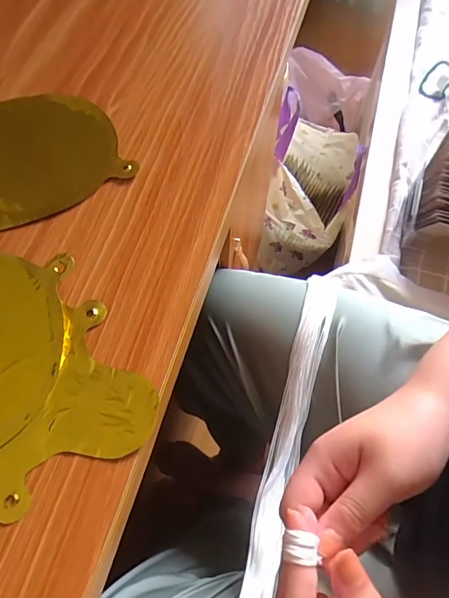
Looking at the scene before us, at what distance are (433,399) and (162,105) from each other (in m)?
0.264

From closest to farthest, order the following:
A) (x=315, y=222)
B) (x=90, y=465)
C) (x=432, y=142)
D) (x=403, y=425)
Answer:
(x=90, y=465)
(x=403, y=425)
(x=432, y=142)
(x=315, y=222)

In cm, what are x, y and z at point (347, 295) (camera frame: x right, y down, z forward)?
(14.0, -0.4, 48.0)

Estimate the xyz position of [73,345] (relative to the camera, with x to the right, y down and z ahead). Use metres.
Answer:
(-0.075, 0.023, 0.211)

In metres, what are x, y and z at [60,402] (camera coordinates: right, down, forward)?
(-0.077, 0.049, 0.198)

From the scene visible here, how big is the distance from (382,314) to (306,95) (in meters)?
1.032

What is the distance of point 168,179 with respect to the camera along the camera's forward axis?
0.860 feet

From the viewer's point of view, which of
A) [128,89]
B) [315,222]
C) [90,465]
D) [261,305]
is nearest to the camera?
[90,465]

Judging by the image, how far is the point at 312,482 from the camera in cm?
25.0

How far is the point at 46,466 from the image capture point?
0.612ft

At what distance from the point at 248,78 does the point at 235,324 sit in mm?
254

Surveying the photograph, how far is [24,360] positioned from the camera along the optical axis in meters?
0.208

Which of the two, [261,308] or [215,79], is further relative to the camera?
[261,308]

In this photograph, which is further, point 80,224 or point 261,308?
point 261,308

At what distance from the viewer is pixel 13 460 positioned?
7.36 inches

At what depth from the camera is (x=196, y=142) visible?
0.912 feet

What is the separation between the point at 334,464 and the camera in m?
0.250

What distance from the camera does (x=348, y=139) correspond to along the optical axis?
0.953 metres

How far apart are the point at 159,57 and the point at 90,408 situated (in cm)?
25.8

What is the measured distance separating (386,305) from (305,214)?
47.6cm

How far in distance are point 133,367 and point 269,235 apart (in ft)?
2.766

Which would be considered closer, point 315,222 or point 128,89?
point 128,89

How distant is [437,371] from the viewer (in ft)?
0.932
